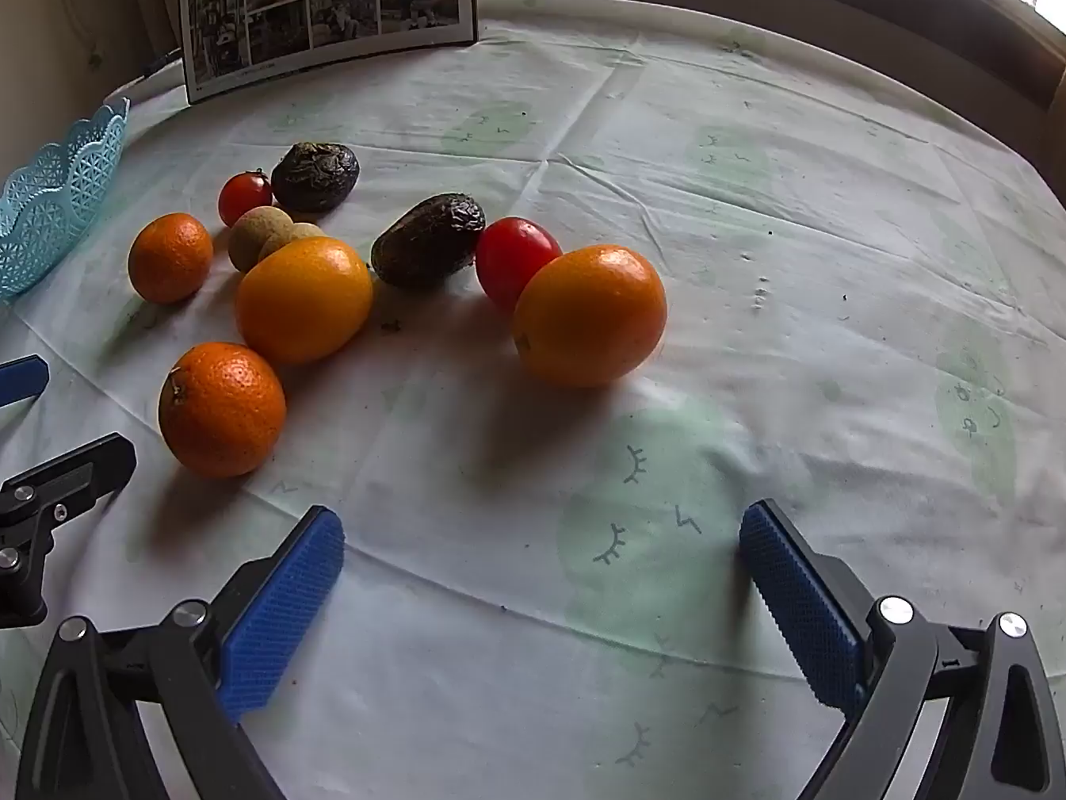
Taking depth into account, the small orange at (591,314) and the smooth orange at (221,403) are 4 inches apart.
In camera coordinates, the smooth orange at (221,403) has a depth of 4 inches.
